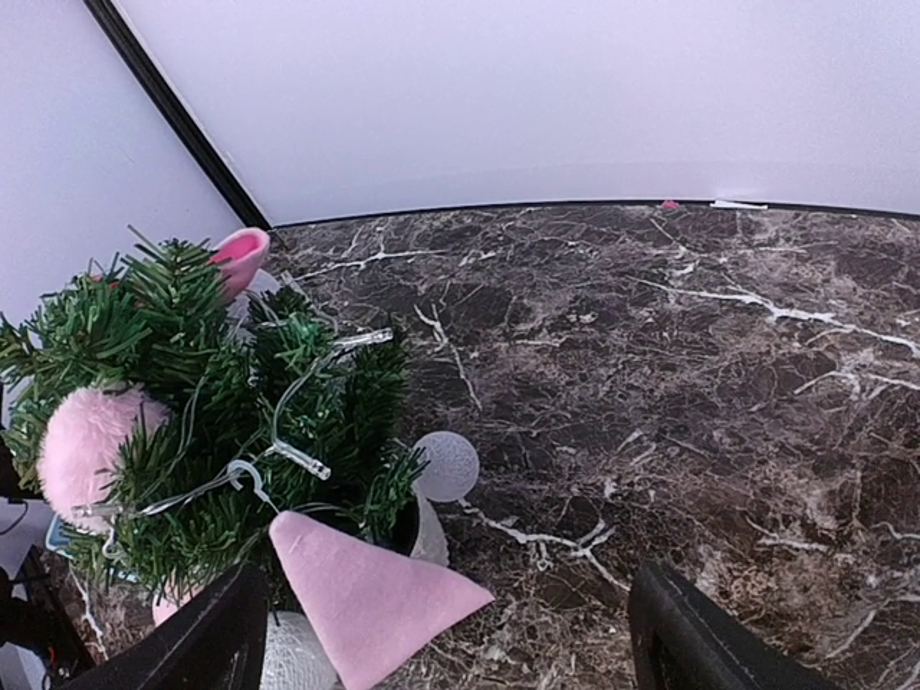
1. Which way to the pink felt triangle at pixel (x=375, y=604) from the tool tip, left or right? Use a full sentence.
With the gripper as reference, the pink felt triangle at pixel (x=375, y=604) sits to the left.
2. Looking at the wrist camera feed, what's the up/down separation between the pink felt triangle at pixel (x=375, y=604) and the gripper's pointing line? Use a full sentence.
Looking through the wrist camera, the vertical separation between the gripper's forward line and the pink felt triangle at pixel (x=375, y=604) is 8.4 centimeters down.
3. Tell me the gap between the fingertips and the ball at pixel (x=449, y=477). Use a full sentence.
From the end effector fingertips to the ball at pixel (x=449, y=477) it is 28.6 centimeters.
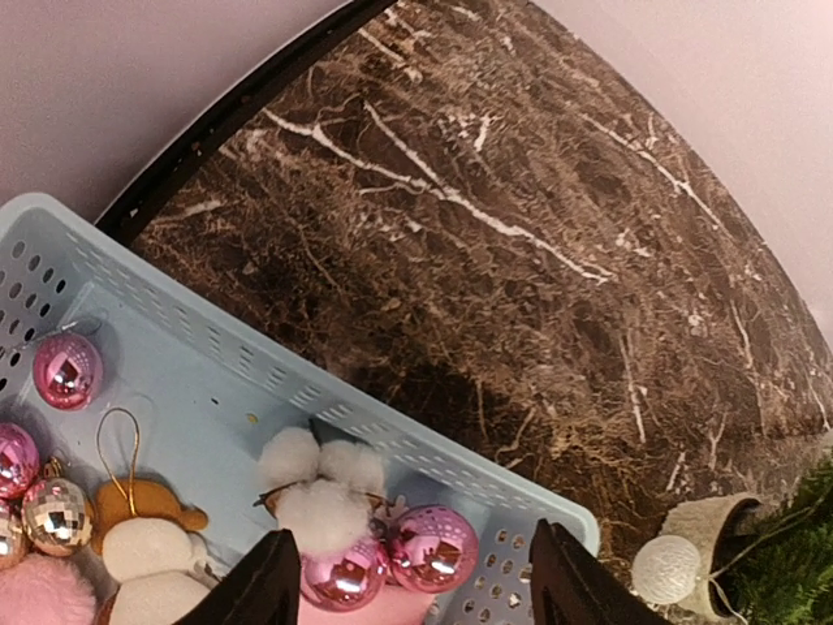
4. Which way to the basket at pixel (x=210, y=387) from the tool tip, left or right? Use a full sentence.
With the gripper as reference, the basket sits to the left.
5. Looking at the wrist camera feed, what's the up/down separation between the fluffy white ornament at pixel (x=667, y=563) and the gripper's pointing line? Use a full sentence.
Looking through the wrist camera, the vertical separation between the gripper's forward line and the fluffy white ornament at pixel (x=667, y=563) is 15.4 centimeters down.
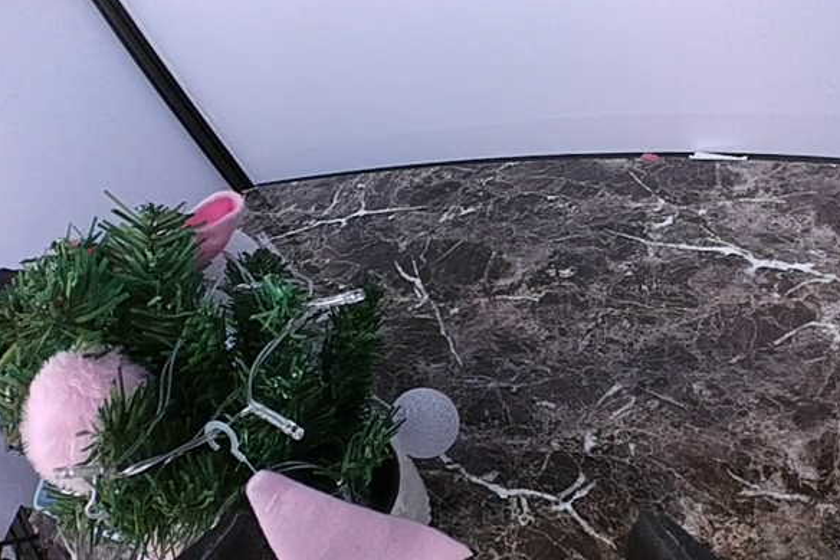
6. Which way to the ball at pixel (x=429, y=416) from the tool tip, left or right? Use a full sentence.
With the gripper as reference, the ball at pixel (x=429, y=416) sits to the left.
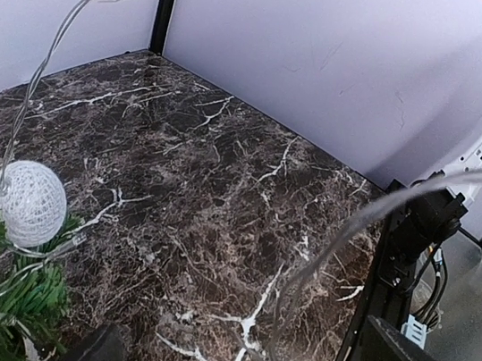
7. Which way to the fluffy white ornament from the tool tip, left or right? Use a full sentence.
With the gripper as reference, the fluffy white ornament sits to the left.
